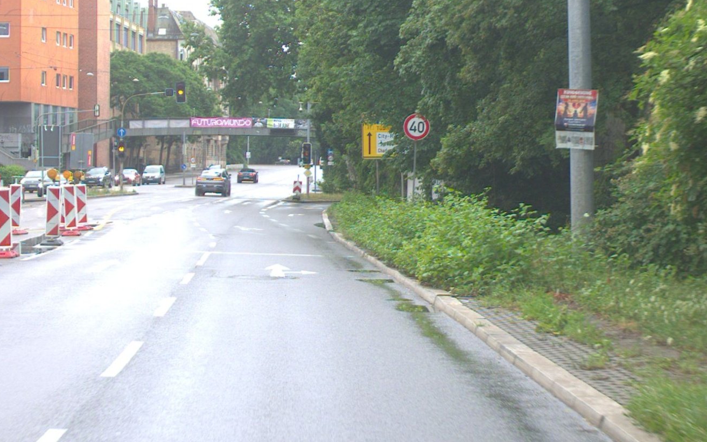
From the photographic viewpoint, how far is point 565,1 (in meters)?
35.9

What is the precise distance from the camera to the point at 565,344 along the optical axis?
16260 millimetres

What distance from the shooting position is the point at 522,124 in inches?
1227

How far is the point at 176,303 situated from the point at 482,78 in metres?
12.0

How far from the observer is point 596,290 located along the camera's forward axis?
2074cm

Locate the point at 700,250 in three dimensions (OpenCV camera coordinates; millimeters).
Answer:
(4467, 372, 23761)

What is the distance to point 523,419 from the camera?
38.5 ft

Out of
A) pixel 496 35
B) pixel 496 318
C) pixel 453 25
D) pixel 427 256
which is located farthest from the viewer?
pixel 453 25

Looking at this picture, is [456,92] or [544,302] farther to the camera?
[456,92]

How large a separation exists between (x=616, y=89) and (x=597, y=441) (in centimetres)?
1990

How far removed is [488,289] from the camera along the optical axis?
73.4 feet

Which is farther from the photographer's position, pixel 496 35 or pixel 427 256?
pixel 496 35

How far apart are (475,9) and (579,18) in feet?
7.70

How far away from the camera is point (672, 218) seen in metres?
24.1

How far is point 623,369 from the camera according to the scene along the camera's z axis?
1429 centimetres

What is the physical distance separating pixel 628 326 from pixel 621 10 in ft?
48.7

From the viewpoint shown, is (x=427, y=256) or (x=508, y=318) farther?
(x=427, y=256)

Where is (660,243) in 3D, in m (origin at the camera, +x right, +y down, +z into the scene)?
(4.00, 0.28, 24.08)

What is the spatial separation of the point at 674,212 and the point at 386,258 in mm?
12624

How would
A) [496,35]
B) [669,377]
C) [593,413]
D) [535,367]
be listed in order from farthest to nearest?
1. [496,35]
2. [535,367]
3. [669,377]
4. [593,413]

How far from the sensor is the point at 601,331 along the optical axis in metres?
16.8

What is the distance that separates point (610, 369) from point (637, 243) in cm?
1031

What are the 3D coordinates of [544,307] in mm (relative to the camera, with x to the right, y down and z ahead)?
(1993, 896, 19305)
